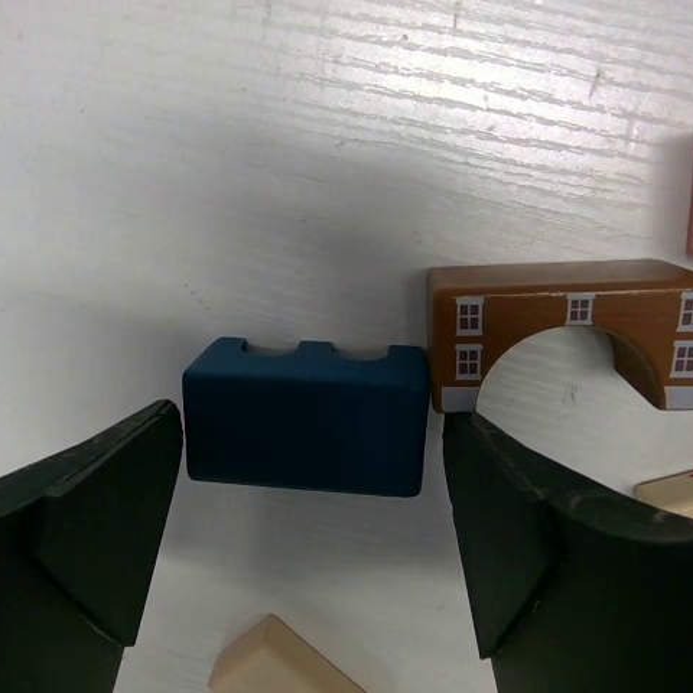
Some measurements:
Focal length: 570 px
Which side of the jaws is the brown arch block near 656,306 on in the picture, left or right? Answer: right
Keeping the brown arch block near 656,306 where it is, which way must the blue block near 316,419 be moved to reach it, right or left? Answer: right
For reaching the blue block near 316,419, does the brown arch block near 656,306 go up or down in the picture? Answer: down
